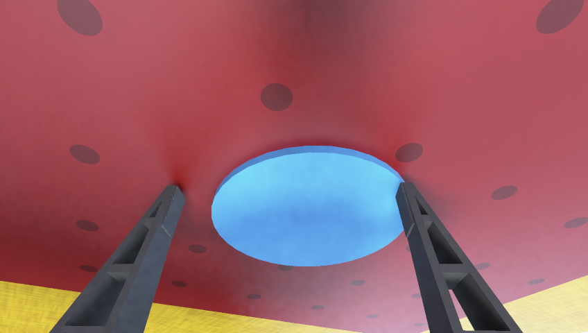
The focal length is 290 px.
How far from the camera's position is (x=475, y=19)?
81 millimetres

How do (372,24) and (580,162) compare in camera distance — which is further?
(580,162)

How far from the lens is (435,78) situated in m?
0.094

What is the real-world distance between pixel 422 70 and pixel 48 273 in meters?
0.260

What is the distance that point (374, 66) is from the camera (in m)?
0.091

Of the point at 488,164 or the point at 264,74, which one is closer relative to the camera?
the point at 264,74

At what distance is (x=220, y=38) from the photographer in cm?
8.5

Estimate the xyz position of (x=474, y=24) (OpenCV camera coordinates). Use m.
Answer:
(0.052, -0.040, 0.082)

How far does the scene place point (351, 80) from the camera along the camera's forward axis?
9.5 cm

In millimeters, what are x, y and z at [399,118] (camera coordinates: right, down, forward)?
(39, -18, 106)

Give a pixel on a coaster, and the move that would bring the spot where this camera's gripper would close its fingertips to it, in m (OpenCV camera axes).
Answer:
[308,206], offset (0.010, 0.008, 0.009)

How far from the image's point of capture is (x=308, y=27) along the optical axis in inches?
3.25

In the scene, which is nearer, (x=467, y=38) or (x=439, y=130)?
(x=467, y=38)

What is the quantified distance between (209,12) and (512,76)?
9.6 centimetres

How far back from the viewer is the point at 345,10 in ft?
0.260

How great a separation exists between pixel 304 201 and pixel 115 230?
10.9cm

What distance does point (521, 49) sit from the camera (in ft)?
0.287

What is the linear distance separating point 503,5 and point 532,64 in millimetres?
25
